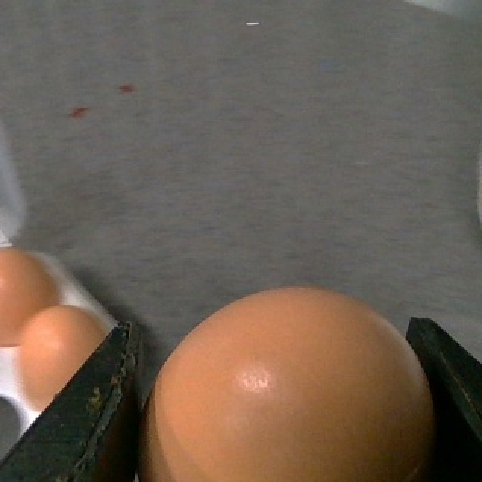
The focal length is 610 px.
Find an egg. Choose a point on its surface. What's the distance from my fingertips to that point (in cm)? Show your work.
Where the fingertips would meet: pixel (259, 341), depth ≈ 10.0 cm
Egg: pixel (287, 440), depth ≈ 7.2 cm
Ahead = object depth - fingertip depth = 7.2 - 10.0 = -2.8 cm
Right of the fingertips ≈ 0.1 cm
Down from the fingertips ≈ 0.6 cm
Distance = √(ahead² + right² + down²) = √((-2.8)² + 0.1² + 0.6²) = 2.9 cm
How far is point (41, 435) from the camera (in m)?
0.071
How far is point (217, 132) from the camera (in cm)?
44.1
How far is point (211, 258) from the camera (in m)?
0.351
